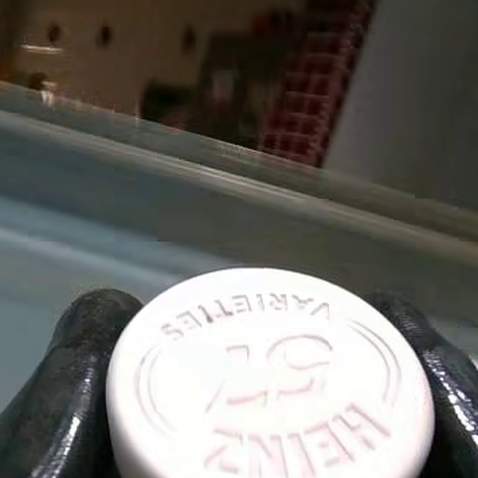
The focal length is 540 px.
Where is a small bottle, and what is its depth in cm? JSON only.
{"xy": [270, 403], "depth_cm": 6.2}
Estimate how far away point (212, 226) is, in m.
0.202
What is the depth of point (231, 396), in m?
0.062
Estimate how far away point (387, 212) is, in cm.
20.1
